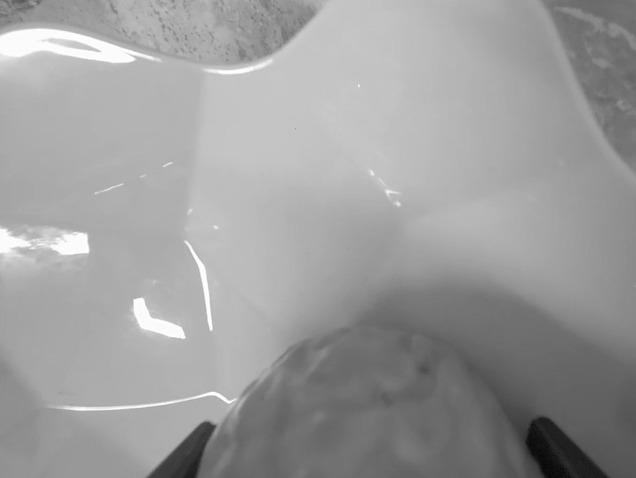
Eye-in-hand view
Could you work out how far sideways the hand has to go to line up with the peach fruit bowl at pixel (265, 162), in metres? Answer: left: 0.026
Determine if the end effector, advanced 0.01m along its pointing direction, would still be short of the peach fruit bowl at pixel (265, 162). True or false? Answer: true
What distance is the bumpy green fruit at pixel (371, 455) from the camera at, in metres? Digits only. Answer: 0.063
